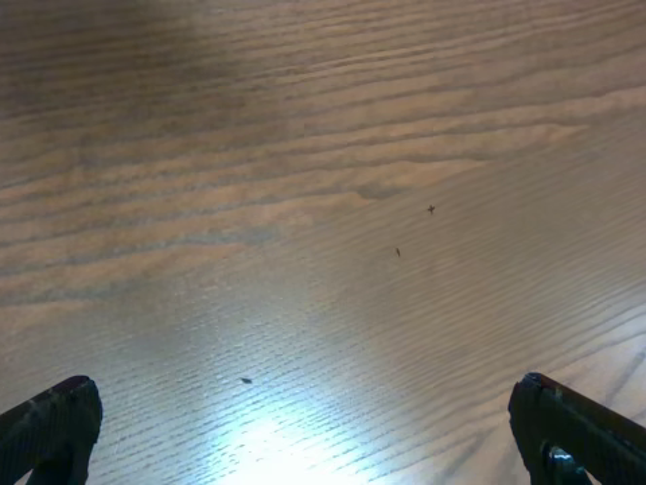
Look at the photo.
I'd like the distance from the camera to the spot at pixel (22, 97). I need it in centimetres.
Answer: 21.7 cm
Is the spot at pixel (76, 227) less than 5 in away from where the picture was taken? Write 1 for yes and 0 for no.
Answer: 0
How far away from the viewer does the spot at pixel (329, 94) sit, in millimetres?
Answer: 275 mm
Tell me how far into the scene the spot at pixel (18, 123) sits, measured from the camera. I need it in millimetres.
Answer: 216 mm
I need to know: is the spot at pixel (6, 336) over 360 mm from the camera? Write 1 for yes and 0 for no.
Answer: 0
